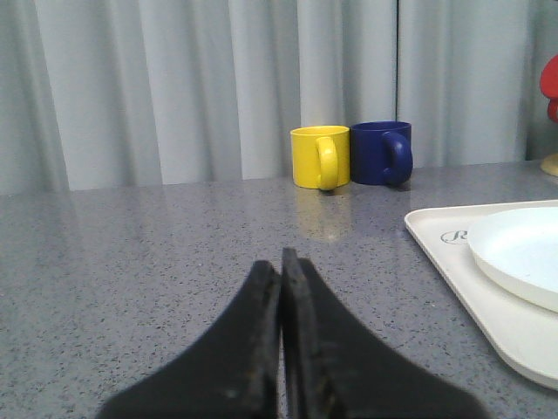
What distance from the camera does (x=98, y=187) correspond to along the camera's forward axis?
0.73m

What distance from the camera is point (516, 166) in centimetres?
65.9

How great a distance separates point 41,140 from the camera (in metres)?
0.73

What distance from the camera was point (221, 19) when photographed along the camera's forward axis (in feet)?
2.23

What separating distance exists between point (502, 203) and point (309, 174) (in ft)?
0.82

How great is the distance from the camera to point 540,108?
67.9 cm

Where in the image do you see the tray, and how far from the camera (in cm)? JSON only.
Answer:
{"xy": [454, 280], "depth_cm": 32.3}

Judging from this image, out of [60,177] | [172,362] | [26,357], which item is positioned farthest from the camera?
[60,177]

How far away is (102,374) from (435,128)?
592 mm

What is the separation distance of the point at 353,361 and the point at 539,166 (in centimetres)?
69.5

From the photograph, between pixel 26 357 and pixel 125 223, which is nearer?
pixel 26 357

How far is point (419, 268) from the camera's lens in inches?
14.48

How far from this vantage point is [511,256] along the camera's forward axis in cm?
37.1

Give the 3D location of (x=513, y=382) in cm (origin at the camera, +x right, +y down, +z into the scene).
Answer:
(12.6, 10.4, 23.3)

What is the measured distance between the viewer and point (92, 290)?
14.85 inches

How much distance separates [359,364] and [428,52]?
66.7cm

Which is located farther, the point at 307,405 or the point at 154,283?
the point at 154,283

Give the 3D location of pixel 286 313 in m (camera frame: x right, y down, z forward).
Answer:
(0.002, 0.032, 0.110)
